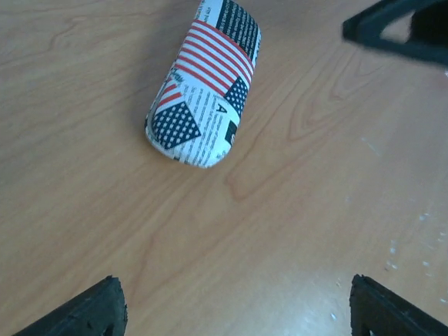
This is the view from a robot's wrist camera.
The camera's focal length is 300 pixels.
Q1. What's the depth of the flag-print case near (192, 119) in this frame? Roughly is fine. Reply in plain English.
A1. As far as I can tell, the flag-print case is 20 cm from the camera.

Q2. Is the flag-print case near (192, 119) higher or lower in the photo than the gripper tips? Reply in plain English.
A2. In the photo, the flag-print case near (192, 119) appears higher than the gripper tips.

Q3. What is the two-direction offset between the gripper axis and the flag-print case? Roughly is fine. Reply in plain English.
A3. In the wrist camera view, aligning the jaws with the flag-print case takes a move of 3 cm left and 3 cm up.

